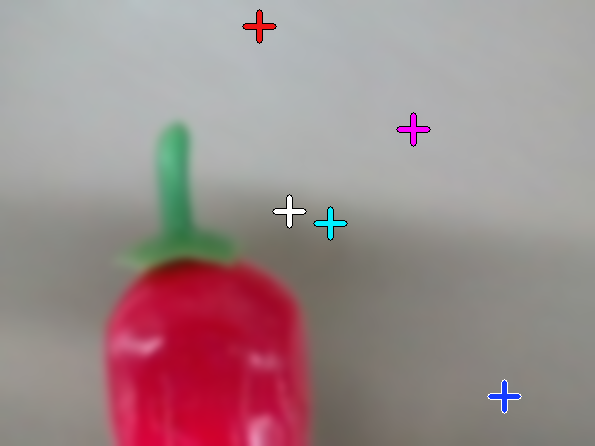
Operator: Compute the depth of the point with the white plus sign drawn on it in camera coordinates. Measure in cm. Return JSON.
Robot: {"answer_cm": 22.5}
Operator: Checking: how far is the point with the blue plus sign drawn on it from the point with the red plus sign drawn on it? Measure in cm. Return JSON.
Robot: {"answer_cm": 11.4}
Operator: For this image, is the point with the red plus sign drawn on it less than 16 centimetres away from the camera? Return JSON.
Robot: {"answer": false}
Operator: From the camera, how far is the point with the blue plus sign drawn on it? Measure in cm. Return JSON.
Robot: {"answer_cm": 23.1}
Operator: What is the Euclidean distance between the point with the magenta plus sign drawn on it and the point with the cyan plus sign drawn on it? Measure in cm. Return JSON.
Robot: {"answer_cm": 3.1}
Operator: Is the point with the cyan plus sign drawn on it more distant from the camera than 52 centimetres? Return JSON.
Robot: {"answer": false}
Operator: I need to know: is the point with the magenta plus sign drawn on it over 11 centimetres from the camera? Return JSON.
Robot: {"answer": true}
